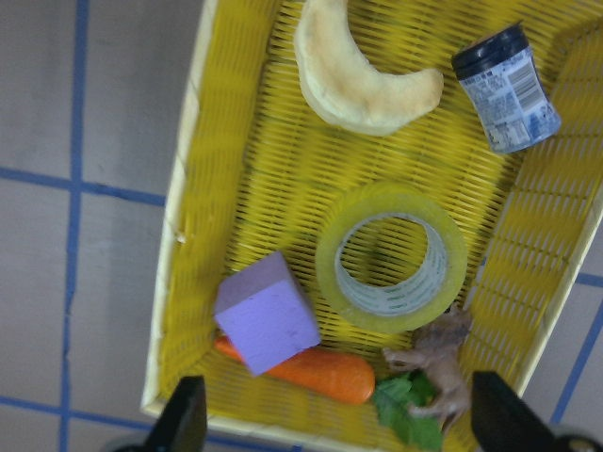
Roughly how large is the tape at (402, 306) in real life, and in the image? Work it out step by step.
Physical size ~ 11.2 cm
Edge pixels: (326, 224), (454, 298)
Apparent size = sqrt((454 - 326)**2 + (298 - 224)**2) = 148 px
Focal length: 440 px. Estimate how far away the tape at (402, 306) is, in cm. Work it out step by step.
Distance from the camera = focal length * physical size / apparent size = 440 * 11.2 / 148 = 33.3 cm
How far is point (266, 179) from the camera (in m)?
0.359
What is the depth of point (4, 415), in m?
0.443
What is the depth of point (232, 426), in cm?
34.4
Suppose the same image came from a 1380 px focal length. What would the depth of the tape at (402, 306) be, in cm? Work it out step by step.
Distance from the camera = focal length * physical size / apparent size = 1380 * 11.2 / 148 = 104.4 cm
